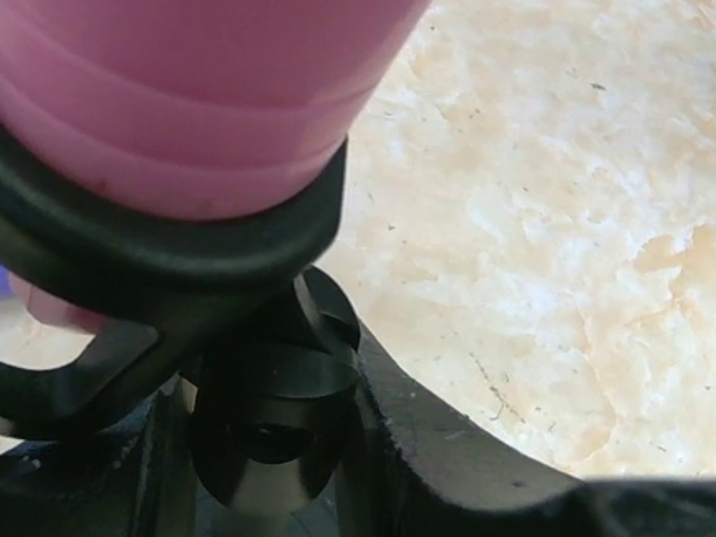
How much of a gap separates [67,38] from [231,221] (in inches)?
0.91

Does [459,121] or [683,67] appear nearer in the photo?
[459,121]

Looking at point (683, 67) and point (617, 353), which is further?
point (683, 67)

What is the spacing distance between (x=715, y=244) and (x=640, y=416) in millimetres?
105

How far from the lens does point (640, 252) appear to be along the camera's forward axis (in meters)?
0.339

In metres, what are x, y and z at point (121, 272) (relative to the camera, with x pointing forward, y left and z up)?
(0.064, 0.022, 0.000)

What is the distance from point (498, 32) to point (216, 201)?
14.63 inches

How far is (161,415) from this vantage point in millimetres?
93

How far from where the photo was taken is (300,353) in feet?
0.340

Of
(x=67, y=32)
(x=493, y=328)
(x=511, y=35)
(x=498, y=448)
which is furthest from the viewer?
(x=511, y=35)

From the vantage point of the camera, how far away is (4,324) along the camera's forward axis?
254 mm

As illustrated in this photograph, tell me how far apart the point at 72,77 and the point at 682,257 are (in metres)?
0.333

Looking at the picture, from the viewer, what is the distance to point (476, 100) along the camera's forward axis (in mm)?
371

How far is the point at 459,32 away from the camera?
39.8 cm

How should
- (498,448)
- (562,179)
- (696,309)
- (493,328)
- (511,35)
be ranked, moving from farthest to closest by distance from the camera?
(511,35), (562,179), (696,309), (493,328), (498,448)

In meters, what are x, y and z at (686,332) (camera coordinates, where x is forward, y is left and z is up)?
(0.320, -0.136, -0.026)

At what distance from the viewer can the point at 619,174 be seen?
362 mm

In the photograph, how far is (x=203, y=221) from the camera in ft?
0.220

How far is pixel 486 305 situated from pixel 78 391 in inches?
9.31

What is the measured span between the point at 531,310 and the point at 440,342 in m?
0.044

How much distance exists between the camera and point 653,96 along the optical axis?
0.399 metres

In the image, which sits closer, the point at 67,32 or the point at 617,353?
the point at 67,32

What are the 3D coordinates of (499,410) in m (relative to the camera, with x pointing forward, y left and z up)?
(0.281, -0.052, -0.053)
